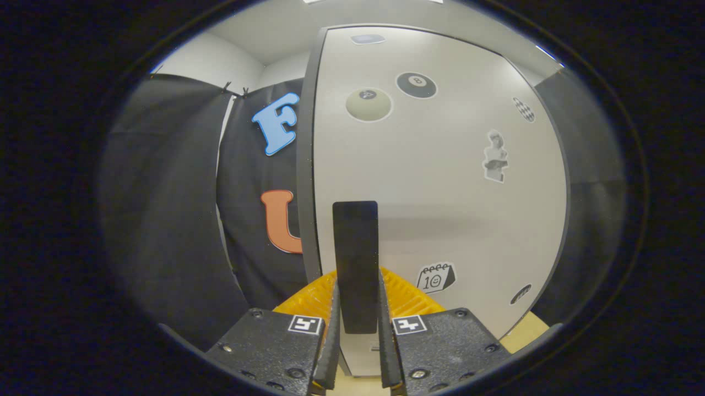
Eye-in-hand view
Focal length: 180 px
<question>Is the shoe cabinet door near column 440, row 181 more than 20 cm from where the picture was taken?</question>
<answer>Nope</answer>
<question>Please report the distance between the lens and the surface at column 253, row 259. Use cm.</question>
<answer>70.8 cm</answer>
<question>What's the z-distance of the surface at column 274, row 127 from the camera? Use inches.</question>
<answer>29.3 in</answer>
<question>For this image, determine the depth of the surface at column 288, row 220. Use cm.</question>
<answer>71.5 cm</answer>
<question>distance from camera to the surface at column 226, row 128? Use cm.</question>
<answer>72.9 cm</answer>
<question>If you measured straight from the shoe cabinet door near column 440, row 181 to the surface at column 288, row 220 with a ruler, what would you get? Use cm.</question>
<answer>68.0 cm</answer>
